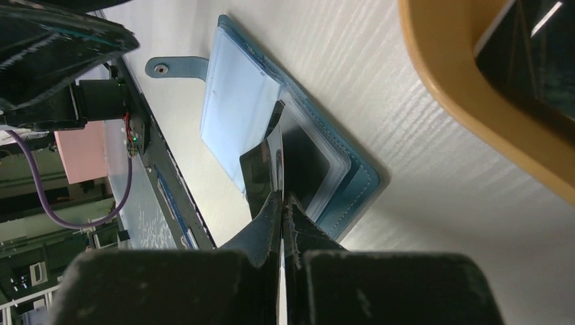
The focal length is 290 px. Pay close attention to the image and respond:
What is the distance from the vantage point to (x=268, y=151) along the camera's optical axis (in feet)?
0.578

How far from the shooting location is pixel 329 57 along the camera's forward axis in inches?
5.50

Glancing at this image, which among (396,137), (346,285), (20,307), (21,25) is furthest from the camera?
(20,307)

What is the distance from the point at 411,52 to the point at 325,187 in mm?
91

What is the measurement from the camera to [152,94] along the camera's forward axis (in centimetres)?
38.1

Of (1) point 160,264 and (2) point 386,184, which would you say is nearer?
(1) point 160,264

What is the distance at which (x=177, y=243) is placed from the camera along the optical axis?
1.304ft

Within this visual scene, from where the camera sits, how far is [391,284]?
3.1cm

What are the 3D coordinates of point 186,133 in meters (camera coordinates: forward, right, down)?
(0.309, -0.105, -0.032)

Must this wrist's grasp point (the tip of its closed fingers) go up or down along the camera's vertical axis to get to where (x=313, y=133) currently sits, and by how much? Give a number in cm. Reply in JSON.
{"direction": "up", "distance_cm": 3.2}

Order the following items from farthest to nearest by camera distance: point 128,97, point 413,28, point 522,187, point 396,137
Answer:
1. point 128,97
2. point 396,137
3. point 522,187
4. point 413,28

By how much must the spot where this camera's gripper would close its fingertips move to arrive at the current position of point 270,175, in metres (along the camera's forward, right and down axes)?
(0.024, -0.008, -0.010)

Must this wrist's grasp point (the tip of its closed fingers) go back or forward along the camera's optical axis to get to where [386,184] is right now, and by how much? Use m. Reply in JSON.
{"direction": "back", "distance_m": 0.022}

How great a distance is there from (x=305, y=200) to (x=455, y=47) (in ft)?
0.344

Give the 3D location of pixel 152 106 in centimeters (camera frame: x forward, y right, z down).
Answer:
(39.2, -17.9, -7.7)

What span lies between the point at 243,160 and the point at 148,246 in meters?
0.479

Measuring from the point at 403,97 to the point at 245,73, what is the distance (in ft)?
0.342

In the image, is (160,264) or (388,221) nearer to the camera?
(160,264)

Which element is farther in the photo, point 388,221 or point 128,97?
point 128,97

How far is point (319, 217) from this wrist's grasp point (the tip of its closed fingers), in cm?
2.3

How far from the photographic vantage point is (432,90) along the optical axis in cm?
6.1

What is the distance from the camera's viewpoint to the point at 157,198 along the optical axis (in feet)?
1.462

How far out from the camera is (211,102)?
0.739 ft

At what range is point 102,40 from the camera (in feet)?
0.518

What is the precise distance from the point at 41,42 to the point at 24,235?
6263 mm

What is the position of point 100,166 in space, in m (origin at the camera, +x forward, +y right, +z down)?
(0.920, -0.588, 0.008)

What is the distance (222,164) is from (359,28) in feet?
0.482
